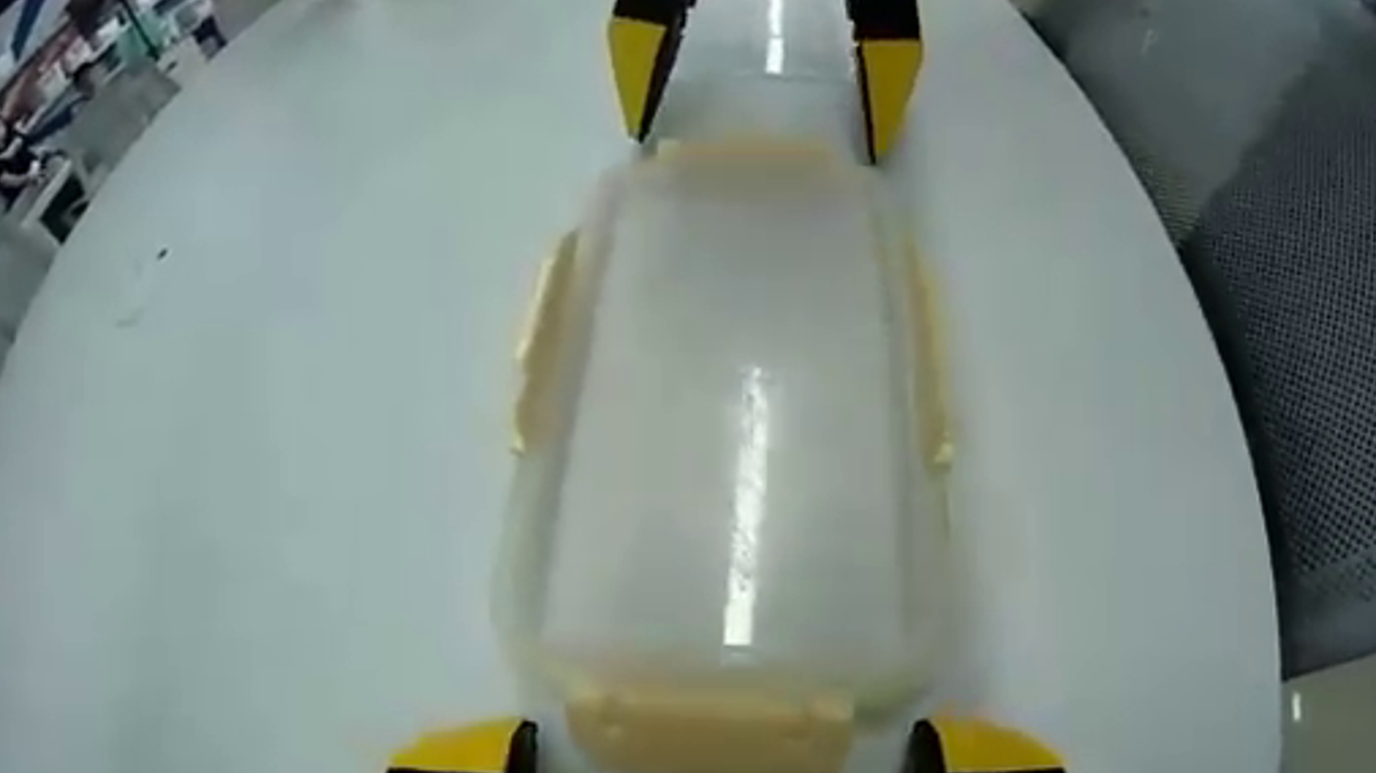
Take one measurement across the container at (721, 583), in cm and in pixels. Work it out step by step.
Physical size ≈ 11.7 cm
Edges: (517, 461), (944, 467)
Size in the image = sqrt((944 - 517)^2 + (467 - 461)^2) = 427 px
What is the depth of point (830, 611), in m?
0.134
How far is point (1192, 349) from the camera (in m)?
0.164
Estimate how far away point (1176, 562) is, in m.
0.134
